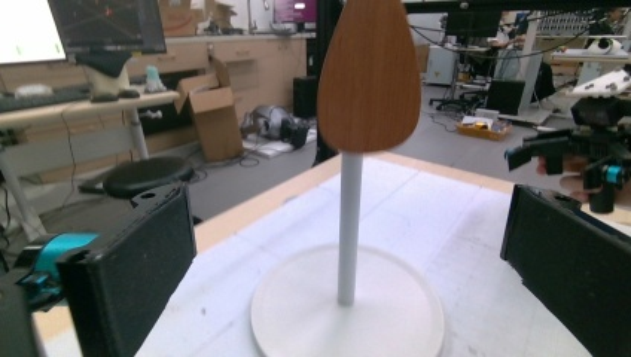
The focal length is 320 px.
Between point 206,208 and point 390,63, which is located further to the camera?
point 206,208

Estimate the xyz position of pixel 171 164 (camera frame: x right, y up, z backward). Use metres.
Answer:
(-0.558, 0.055, -1.250)

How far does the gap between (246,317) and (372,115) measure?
10.18 inches

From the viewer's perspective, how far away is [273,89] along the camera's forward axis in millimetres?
3341

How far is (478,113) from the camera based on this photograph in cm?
312.0

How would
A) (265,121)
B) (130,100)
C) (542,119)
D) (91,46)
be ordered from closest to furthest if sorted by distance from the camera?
(130,100) → (91,46) → (265,121) → (542,119)

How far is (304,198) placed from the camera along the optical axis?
59.1cm

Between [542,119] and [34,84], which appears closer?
[34,84]

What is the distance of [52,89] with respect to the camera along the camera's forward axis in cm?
148.3

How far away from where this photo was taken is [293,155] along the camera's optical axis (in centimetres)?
251.0

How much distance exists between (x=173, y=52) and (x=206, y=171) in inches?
39.82

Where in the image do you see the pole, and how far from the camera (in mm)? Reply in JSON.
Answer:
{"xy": [350, 223], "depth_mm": 311}

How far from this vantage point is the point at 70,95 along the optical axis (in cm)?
139.9

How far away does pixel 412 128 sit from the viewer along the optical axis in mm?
237

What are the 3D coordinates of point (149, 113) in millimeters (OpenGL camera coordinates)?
(-941, 367, -1820)

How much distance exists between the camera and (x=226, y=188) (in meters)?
2.009

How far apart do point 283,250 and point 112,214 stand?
167.1 cm

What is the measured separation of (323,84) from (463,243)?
363 millimetres
